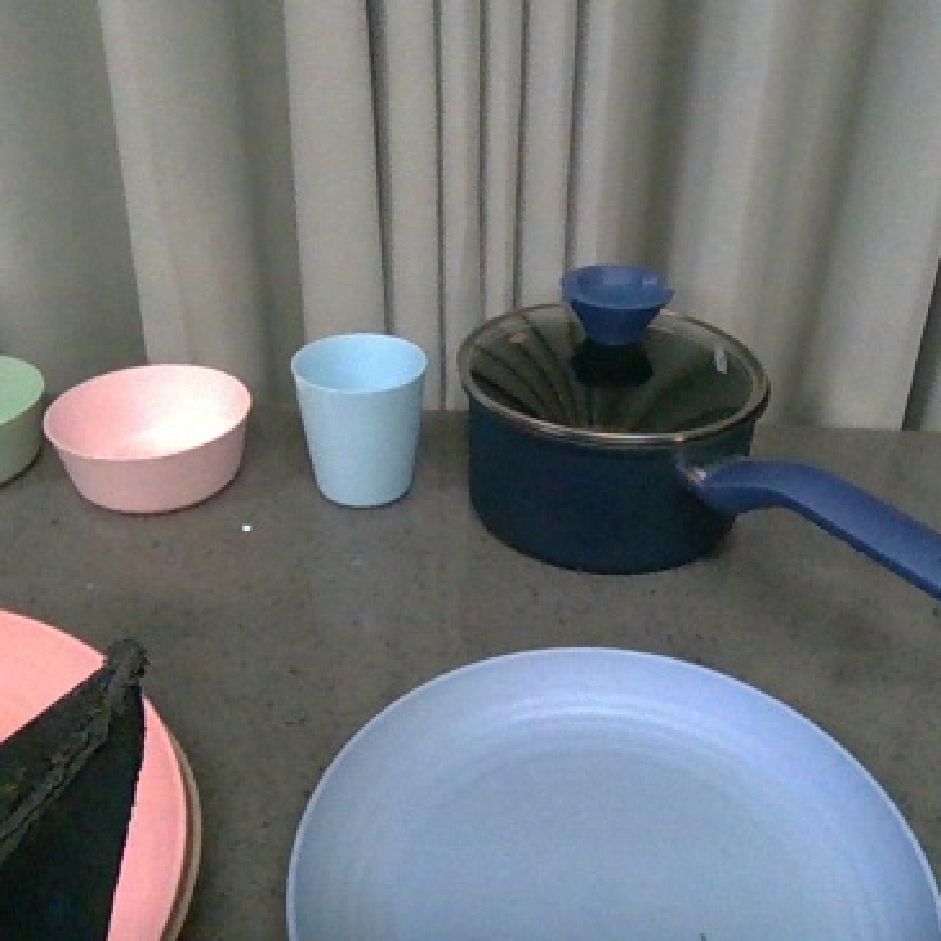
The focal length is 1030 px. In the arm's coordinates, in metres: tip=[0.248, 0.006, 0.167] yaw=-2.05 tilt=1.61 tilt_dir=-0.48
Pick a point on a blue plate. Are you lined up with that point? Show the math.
Blue plate: at (612, 890)
Where the gripper would land, going straight down: below the picture
Error right in the picture ≈ 0.038 m
Error up in the picture ≈ 0.180 m
Picture right, in the arm's axes = (cos(yaw), sin(yaw)) = (cos(-2.05), sin(-2.05)) = (-0.461, -0.887)
Picture up, in the arm's axes = (-sin(yaw), cos(yaw)) = (0.887, -0.461)
Move = error right * picture right + error up * picture up = 0.038 * (-0.461, -0.887) + 0.180 * (0.887, -0.461) = (0.142, -0.117) m
New position = tip + move = (0.248, 0.006) + (0.142, -0.117) = (0.390, -0.111) m
Length of the move = sqrt(0.142^2 + (-0.117)^2) = 0.184 m
Lined up (within 0.02 m)? 0.184 >= 0.02, so no
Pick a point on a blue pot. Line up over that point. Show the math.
Blue pot: at (607, 475)
Where the gripper would land, going straight down: below the picture
Error right in the picture ≈ 0.056 m
Error up in the picture ≈ 0.370 m
Picture right, in the arm's axes = (cos(yaw), sin(yaw)) = (cos(-2.05), sin(-2.05)) = (-0.461, -0.887)
Picture up, in the arm's axes = (-sin(yaw), cos(yaw)) = (0.887, -0.461)
Move = error right * picture right + error up * picture up = 0.056 * (-0.461, -0.887) + 0.370 * (0.887, -0.461) = (0.302, -0.220) m
New position = tip + move = (0.248, 0.006) + (0.302, -0.220) = (0.550, -0.214) m
Length of the move = sqrt(0.302^2 + (-0.220)^2) = 0.374 m
Lined up before the move (within 0.02 m)? 0.374 >= 0.02, so no
